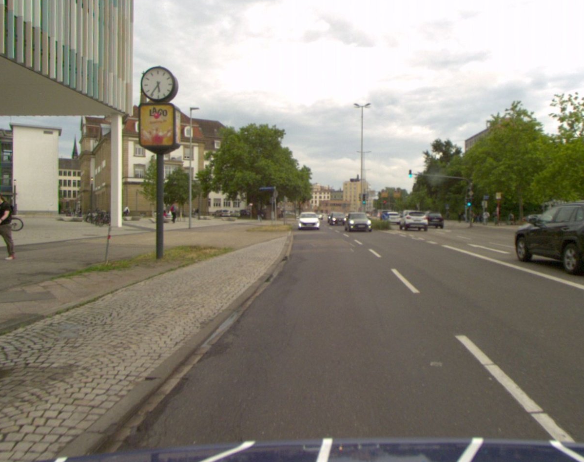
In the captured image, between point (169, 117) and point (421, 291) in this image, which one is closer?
point (421, 291)

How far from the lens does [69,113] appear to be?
3268 centimetres

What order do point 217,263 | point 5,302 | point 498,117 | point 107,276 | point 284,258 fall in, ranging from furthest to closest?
point 498,117 → point 284,258 → point 217,263 → point 107,276 → point 5,302

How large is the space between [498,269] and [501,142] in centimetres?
4096

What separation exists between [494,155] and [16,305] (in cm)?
4793

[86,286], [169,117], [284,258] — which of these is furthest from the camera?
[284,258]

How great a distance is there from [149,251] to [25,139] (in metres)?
58.7

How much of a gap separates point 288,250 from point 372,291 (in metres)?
9.66

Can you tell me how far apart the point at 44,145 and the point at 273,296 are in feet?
221

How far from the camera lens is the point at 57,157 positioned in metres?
67.0

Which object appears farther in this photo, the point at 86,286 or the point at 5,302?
the point at 86,286

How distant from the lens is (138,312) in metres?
7.58

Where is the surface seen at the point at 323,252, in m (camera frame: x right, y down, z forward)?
(1.33, 0.83, 17.17)

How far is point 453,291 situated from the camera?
874 cm

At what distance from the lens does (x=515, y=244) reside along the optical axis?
22.5m

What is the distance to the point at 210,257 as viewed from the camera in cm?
1492

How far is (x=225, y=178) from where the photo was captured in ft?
233

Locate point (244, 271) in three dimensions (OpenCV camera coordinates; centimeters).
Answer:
(-120, 110, 1224)

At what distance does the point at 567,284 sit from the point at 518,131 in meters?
41.4

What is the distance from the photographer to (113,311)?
771 cm

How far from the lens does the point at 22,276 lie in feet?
34.1

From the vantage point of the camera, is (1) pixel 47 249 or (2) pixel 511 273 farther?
(1) pixel 47 249

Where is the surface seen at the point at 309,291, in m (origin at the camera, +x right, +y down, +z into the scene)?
(0.39, 1.22, 8.98)
